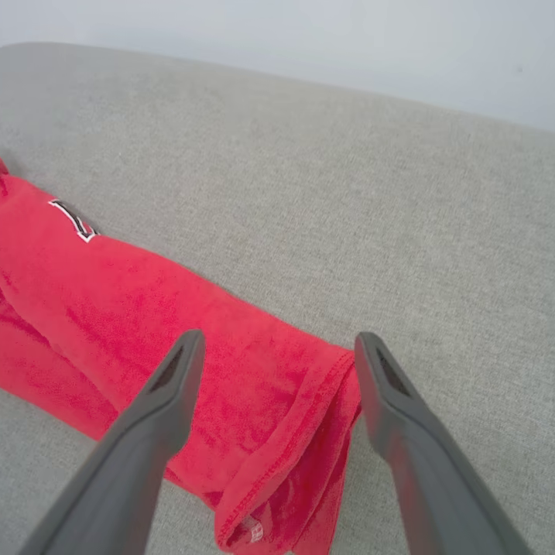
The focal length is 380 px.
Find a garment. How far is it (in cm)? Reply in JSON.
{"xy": [111, 306], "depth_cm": 24.2}
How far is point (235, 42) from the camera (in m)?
0.622
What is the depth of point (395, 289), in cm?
25.8
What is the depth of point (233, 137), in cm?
35.3
